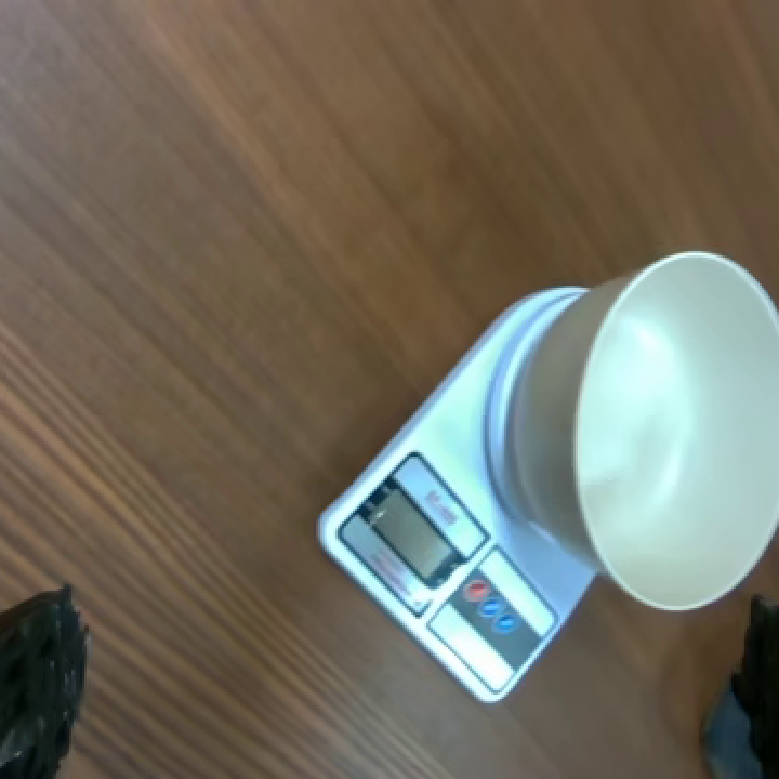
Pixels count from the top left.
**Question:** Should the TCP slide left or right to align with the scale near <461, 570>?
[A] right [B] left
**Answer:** A

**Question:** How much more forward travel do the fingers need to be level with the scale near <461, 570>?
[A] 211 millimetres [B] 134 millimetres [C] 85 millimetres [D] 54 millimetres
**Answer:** A

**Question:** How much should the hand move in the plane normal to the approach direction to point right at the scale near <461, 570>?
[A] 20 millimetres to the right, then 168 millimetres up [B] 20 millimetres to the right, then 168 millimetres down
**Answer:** B

